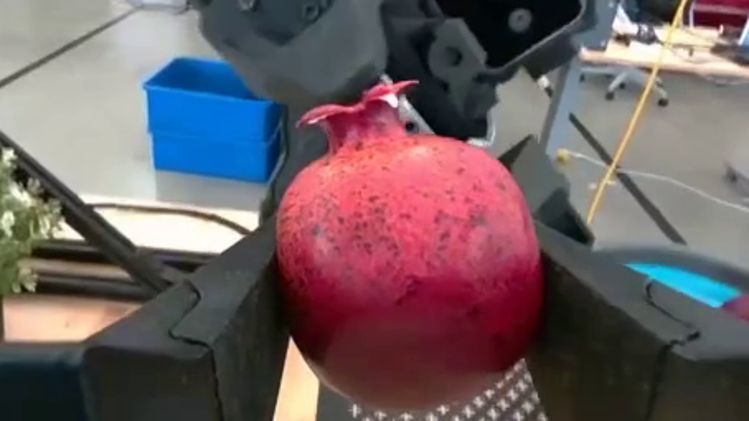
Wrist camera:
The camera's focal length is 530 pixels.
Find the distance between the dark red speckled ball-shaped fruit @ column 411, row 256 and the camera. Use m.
Approximately 0.074 m

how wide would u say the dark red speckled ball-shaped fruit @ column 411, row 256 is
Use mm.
Approximately 39 mm

